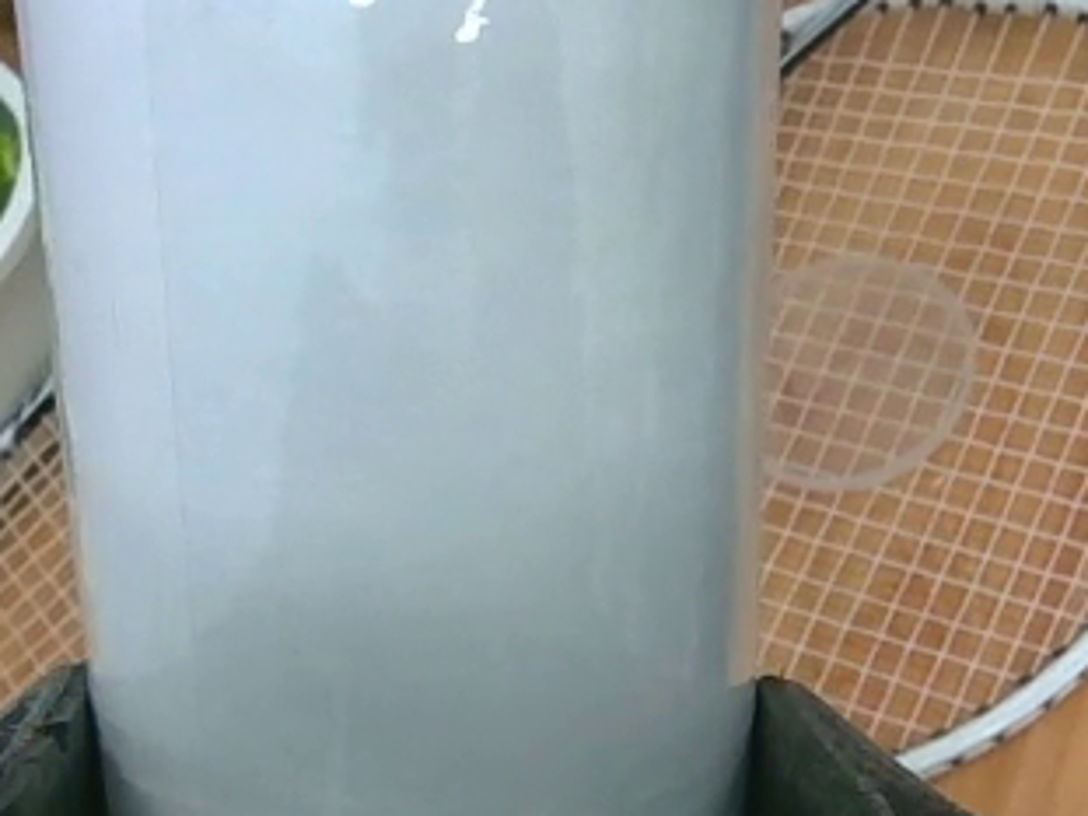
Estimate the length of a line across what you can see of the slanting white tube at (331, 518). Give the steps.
Actual size: about 5.2 cm
Edge pixels: (78, 518), (753, 518)
Apparent size = 753 - 78 = 675 px
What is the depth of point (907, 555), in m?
0.37
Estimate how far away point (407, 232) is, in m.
0.10
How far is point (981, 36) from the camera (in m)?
0.43
